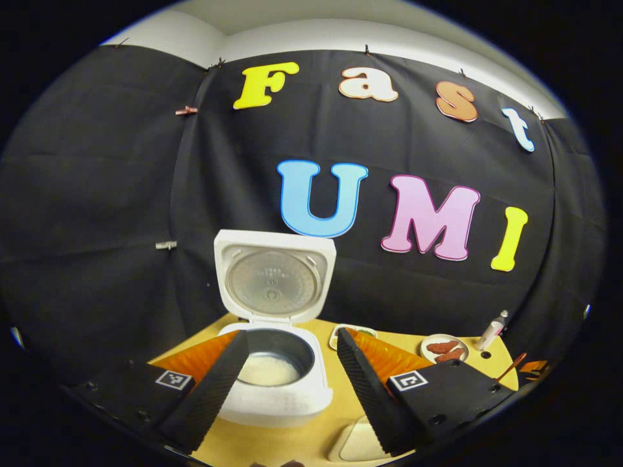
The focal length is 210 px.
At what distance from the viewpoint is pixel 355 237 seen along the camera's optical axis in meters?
0.716

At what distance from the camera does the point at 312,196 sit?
724 mm

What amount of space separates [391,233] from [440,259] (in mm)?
222

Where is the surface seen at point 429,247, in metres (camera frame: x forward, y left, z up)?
(0.649, -0.421, -0.052)

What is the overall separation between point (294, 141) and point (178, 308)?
103.9cm

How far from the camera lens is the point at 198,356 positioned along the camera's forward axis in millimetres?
89

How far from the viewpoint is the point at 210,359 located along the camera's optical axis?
89mm

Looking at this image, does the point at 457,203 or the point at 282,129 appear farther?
the point at 282,129

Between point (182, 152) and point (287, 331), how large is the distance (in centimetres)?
93.1

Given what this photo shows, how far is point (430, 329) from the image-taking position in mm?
655

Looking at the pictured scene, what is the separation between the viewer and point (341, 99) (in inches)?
25.07

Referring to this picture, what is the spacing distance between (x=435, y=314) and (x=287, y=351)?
58.1 cm

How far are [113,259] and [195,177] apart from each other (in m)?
0.540

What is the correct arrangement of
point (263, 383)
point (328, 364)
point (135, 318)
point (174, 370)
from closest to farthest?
point (174, 370), point (263, 383), point (328, 364), point (135, 318)

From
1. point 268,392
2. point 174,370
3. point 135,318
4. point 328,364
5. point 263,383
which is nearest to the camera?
point 174,370

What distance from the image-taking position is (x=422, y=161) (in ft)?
2.019

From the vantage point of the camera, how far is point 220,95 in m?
0.711

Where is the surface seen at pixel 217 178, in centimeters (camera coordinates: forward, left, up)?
(76.1, 38.2, 26.3)

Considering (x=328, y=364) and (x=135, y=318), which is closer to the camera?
(x=328, y=364)

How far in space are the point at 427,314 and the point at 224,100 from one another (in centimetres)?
135.5

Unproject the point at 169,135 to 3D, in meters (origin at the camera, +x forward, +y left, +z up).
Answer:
(0.667, 0.617, 0.509)

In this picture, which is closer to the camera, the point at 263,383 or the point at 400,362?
the point at 400,362

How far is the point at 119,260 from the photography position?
542 millimetres
